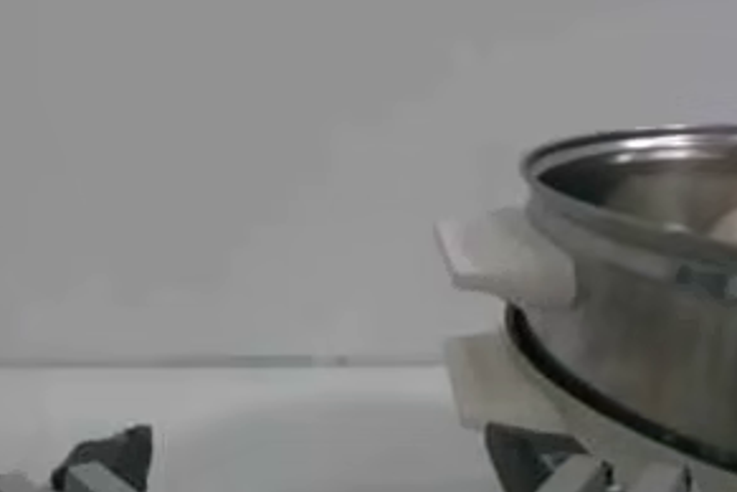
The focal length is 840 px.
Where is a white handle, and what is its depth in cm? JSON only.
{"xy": [505, 262], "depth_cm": 31.8}
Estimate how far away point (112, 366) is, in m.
0.699
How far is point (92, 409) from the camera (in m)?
0.624
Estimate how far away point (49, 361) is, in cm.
70.4
